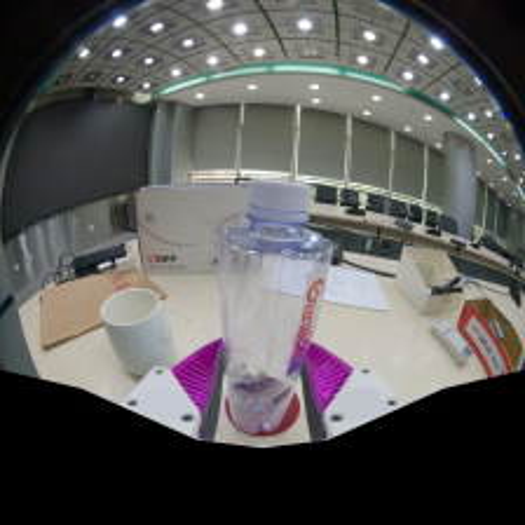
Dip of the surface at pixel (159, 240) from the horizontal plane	89°
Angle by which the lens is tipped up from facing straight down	67°
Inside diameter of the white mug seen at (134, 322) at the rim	7.8 cm
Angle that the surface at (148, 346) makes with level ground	86°
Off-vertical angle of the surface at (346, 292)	89°
